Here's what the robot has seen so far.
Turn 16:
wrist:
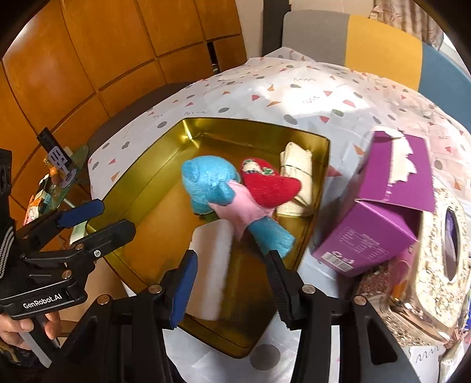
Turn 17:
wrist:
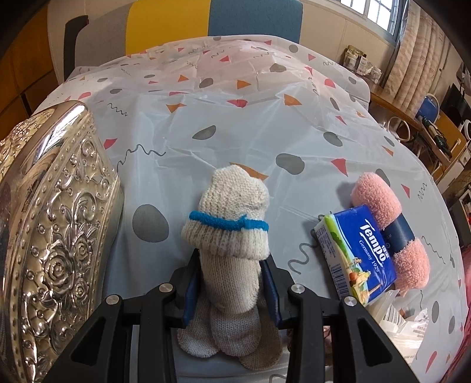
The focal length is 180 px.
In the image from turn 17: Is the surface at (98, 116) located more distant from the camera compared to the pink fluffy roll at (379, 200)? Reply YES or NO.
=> YES.
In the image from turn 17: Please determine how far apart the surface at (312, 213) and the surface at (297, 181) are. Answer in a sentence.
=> They're about 3.6 centimeters apart.
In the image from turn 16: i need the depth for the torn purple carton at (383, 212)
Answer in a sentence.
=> Its depth is about 8.6 centimeters.
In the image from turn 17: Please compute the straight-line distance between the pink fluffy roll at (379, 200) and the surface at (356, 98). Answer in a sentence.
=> They're about 52.6 centimeters apart.
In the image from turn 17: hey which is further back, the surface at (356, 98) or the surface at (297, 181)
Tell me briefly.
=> Probably the surface at (356, 98).
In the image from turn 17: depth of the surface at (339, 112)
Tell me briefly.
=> Approximately 28.4 centimeters.
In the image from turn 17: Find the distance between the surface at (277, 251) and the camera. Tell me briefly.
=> Estimated at 12.5 centimeters.
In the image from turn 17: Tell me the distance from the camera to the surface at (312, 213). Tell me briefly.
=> 14.9 centimeters.
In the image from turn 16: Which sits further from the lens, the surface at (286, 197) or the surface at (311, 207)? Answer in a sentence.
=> The surface at (311, 207) is the farther one.
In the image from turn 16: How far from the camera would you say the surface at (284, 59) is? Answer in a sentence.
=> The depth is 70.1 centimeters.
